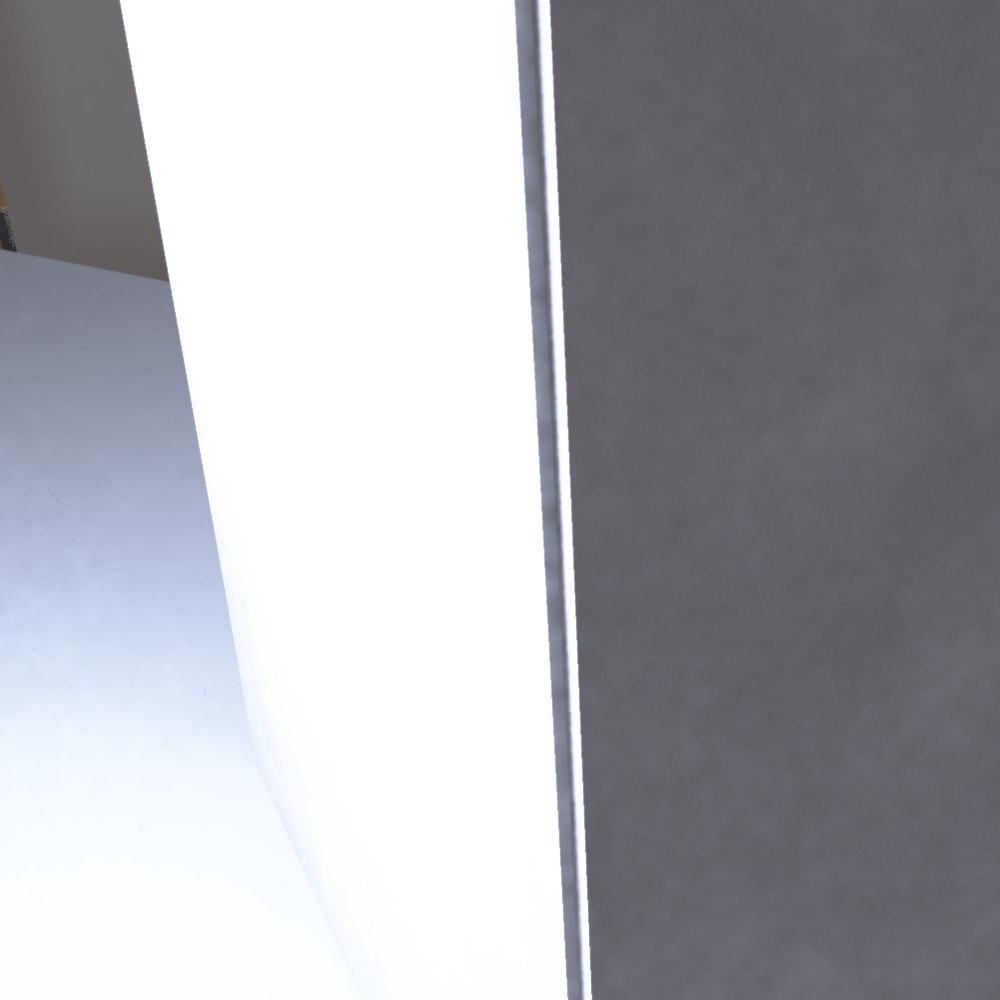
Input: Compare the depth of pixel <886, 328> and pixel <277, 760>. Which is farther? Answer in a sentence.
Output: From the camera's viewpoint, the farther of pixel <886, 328> and pixel <277, 760> is pixel <277, 760>.
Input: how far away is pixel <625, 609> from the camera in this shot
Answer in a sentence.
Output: The range from the camera to pixel <625, 609> is 0.343 meters.
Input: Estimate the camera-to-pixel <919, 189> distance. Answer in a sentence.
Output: From where the picture was taken, pixel <919, 189> is about 0.323 meters away.
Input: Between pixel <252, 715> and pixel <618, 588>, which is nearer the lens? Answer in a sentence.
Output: Checking pixel <618, 588> against pixel <252, 715>, the one with less depth is pixel <618, 588>.
